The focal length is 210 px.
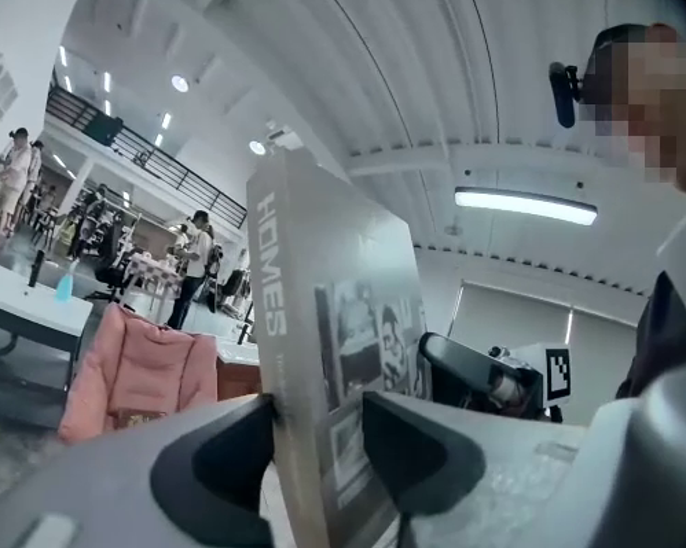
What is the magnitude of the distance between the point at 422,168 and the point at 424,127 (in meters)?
0.34

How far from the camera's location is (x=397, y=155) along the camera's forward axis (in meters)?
1.81

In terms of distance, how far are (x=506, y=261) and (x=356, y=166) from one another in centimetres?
253.5

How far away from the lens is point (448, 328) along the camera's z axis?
2.83 m

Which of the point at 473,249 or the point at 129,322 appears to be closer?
the point at 129,322

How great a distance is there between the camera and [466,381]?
155mm

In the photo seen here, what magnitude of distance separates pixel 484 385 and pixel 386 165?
2050 millimetres

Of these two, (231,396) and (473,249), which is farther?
(473,249)

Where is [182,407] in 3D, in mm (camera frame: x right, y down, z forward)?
(-792, 660, 719)

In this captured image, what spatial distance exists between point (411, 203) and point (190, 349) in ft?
8.77

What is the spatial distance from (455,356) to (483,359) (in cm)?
2.6

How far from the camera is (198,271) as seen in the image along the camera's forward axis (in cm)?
207.9

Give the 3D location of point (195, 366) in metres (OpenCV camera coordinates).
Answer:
(-0.779, 0.486, 0.870)

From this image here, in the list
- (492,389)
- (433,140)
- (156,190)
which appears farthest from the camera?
(156,190)

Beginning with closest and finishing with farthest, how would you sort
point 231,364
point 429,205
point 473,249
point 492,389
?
point 492,389, point 231,364, point 429,205, point 473,249

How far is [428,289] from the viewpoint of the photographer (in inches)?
125.02

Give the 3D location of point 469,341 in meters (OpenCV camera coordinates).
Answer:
(1.831, 0.921, 2.682)

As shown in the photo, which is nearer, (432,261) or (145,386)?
(145,386)

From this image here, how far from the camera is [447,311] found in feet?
9.63

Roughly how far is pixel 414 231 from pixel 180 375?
3.19 metres

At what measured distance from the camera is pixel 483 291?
2826 millimetres

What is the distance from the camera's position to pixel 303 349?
86 millimetres

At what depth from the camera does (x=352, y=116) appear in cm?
163.6
